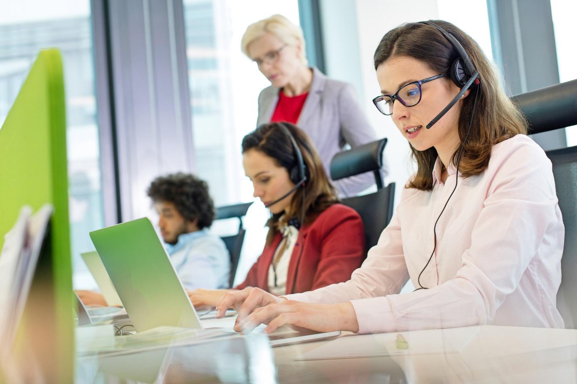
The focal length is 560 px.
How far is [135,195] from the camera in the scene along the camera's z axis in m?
3.17

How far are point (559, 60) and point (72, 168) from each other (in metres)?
2.53

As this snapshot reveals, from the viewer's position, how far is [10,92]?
3068 millimetres

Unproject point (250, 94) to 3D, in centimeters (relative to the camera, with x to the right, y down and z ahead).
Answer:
(-23, -59, 340)

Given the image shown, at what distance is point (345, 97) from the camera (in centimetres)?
238

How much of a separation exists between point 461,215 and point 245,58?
2613 mm

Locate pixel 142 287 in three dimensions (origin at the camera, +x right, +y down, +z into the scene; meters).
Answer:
(-0.25, 0.16, 0.97)

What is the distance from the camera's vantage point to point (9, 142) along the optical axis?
62 centimetres

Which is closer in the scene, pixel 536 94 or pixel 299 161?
pixel 536 94

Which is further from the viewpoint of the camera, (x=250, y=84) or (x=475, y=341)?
(x=250, y=84)

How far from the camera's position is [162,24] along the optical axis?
10.8ft

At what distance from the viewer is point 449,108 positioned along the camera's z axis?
1063 millimetres

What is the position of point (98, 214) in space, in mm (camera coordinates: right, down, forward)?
(-1078, 127, 3182)

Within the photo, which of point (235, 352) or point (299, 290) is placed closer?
point (235, 352)

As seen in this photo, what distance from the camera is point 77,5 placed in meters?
3.21

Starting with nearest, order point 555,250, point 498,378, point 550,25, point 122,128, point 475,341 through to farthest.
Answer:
point 498,378
point 475,341
point 555,250
point 550,25
point 122,128

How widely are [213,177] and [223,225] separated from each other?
0.29m

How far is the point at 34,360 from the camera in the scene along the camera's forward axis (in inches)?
18.4

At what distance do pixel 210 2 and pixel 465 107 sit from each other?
2626 mm

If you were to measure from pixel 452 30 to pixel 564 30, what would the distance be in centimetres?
147

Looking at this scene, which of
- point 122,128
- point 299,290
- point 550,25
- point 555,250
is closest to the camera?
point 555,250

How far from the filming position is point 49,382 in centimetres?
45

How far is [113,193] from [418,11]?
1.90m
